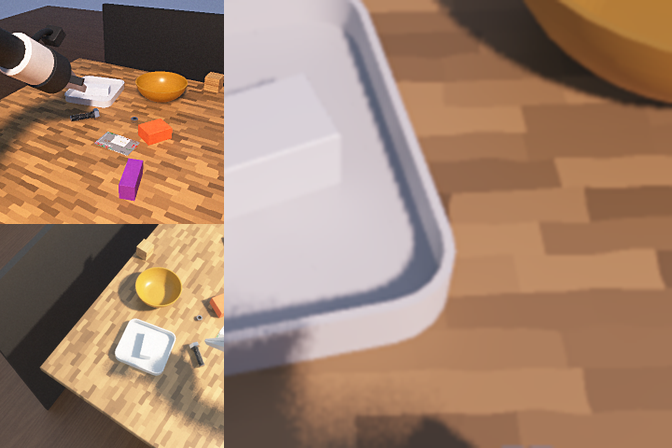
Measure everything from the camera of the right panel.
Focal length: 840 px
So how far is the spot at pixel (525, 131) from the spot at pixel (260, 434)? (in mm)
139 mm
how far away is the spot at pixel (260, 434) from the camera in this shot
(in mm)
218 mm
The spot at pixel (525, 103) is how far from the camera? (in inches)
12.0 in
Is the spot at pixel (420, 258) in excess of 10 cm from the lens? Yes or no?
yes
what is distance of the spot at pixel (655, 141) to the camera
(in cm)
29.8 cm
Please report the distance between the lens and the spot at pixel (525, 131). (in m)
0.295 m
